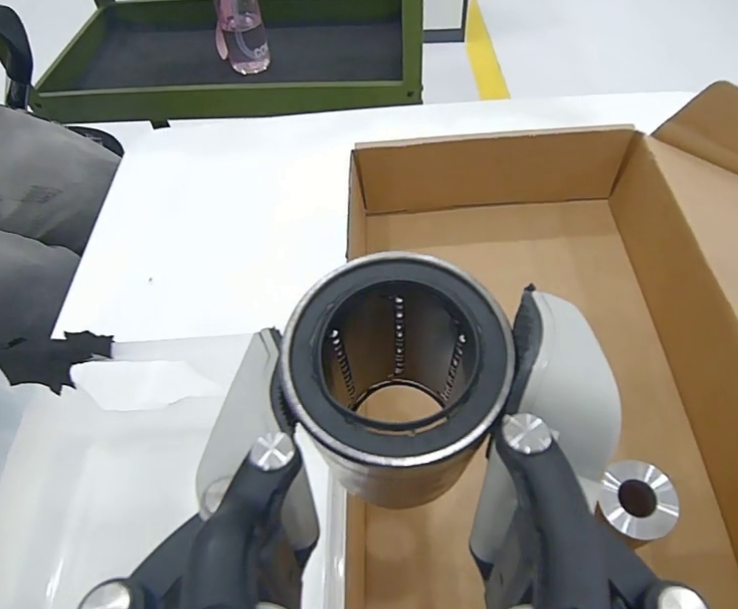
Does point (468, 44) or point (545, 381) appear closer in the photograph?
point (545, 381)

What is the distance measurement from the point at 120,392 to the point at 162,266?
0.161 metres

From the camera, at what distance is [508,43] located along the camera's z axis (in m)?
1.704

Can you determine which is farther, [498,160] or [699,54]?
[699,54]

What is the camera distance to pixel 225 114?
847 mm

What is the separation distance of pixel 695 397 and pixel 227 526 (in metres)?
0.293

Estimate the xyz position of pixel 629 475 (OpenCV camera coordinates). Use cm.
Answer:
(12.7, 8.4, 21.4)

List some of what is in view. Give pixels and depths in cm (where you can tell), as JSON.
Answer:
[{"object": "small silver bushing", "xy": [640, 504], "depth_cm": 21.3}, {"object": "metal linear bearing", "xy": [398, 383]}]

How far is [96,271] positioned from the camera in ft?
1.366

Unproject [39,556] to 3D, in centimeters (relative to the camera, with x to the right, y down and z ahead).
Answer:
(-19.7, 15.0, 28.5)

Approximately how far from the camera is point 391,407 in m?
0.302

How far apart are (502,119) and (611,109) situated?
0.364ft

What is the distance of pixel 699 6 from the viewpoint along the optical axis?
179.0 cm

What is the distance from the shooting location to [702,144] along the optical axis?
332 millimetres

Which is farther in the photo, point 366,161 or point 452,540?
point 366,161

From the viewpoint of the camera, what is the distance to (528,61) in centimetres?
162.7

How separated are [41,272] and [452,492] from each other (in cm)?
46.8

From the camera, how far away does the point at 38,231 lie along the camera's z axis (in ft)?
1.866
